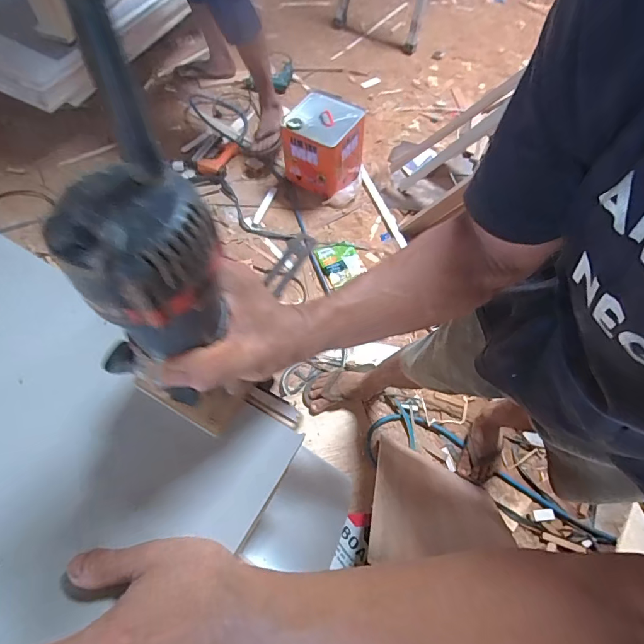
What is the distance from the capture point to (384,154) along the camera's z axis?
1.768m

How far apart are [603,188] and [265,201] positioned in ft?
4.766

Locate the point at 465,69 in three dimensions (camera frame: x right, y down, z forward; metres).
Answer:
(0.719, -1.268, 2.088)

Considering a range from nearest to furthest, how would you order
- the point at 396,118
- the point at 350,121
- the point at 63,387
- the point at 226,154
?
the point at 63,387
the point at 350,121
the point at 226,154
the point at 396,118

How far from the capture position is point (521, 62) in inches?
80.26

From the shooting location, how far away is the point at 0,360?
376mm

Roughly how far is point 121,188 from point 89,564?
0.260 meters

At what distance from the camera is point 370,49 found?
215.7 cm

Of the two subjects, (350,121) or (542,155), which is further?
(350,121)

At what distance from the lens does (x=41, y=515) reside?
1.052ft

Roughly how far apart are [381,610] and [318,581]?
0.050 meters

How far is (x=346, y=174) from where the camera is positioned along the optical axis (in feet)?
5.286

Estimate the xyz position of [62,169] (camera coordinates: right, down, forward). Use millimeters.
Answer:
(-1023, -599, 1639)

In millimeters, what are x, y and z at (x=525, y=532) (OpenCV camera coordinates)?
(534, 553, 1095)

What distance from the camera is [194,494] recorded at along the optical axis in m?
0.333

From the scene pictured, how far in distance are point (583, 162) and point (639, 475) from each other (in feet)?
1.532

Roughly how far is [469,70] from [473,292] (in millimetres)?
2172

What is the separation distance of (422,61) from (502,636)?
2.450 meters

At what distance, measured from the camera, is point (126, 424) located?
359 millimetres

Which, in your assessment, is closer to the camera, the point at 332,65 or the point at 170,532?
the point at 170,532

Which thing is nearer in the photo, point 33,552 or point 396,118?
point 33,552

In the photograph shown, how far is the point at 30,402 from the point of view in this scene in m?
0.362

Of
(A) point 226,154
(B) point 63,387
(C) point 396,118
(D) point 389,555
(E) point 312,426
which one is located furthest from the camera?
(C) point 396,118
